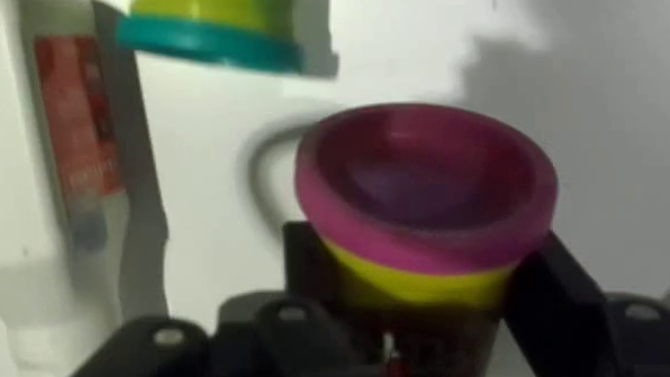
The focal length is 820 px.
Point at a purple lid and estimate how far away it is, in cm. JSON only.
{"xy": [427, 187], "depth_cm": 17.1}
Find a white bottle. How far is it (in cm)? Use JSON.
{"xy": [2, 48], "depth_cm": 19.9}
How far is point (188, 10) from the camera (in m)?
0.195
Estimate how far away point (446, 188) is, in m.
0.171
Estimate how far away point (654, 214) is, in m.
0.236
